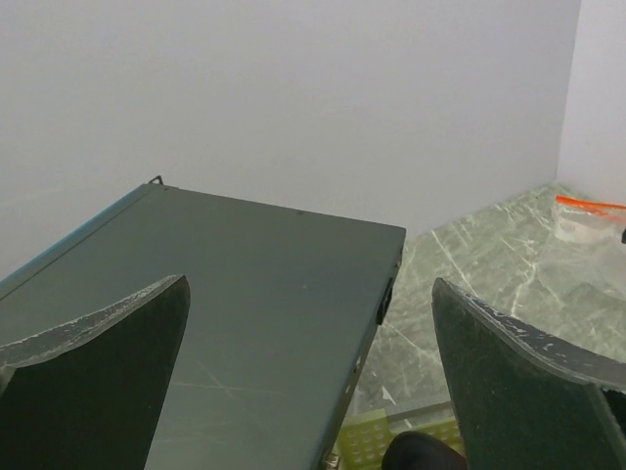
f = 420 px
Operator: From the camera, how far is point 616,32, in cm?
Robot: Approximately 70.9 cm
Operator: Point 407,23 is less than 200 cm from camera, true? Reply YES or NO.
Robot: YES
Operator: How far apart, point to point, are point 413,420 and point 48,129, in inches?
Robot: Approximately 21.9 in
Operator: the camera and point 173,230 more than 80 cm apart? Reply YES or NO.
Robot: NO
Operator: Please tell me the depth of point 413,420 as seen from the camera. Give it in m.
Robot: Approximately 0.452 m
